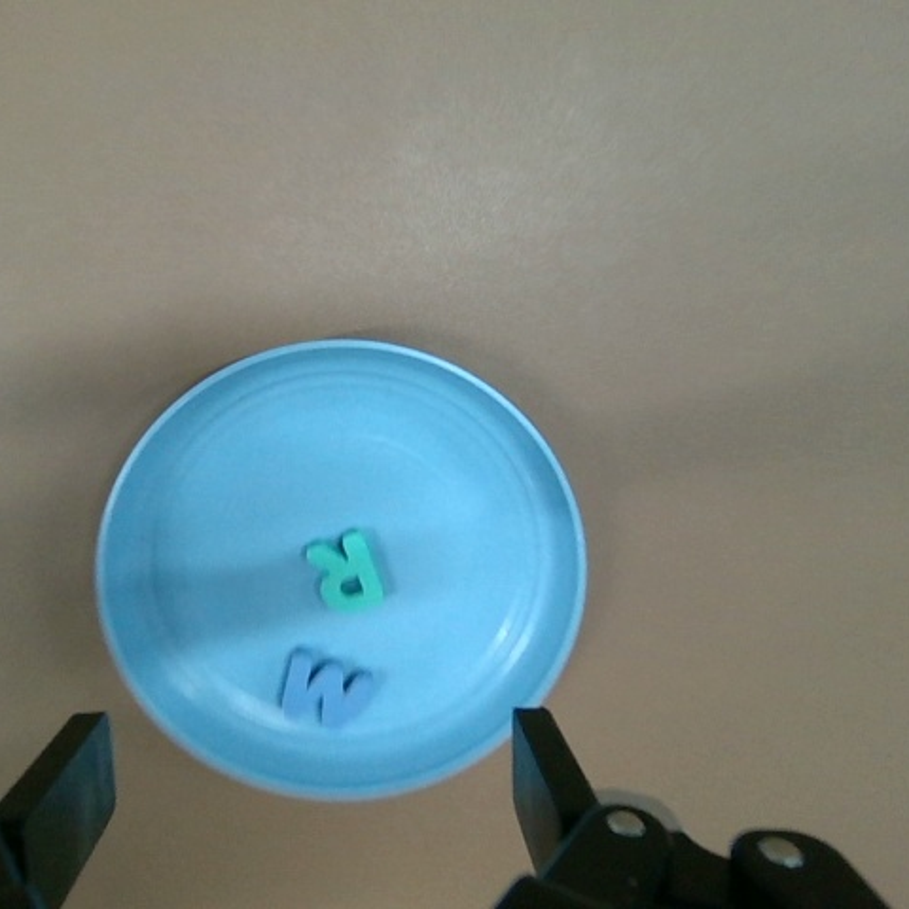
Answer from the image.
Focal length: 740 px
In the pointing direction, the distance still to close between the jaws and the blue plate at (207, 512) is 14.8 centimeters.
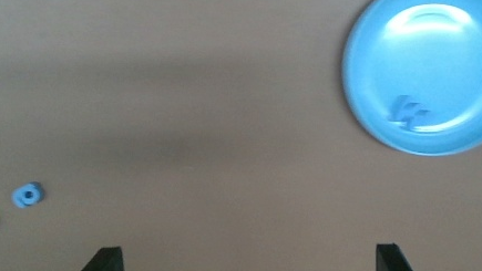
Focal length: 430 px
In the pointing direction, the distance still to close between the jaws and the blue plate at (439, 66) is 32.5 centimeters.
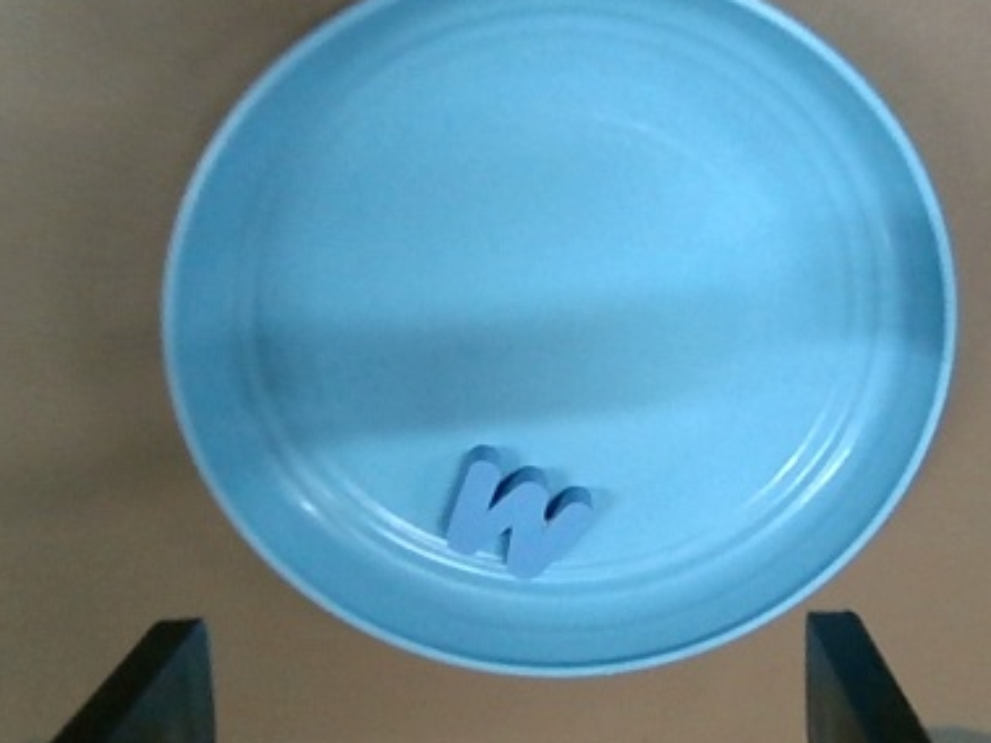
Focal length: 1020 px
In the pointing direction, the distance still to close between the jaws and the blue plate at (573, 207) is 10.5 centimeters.
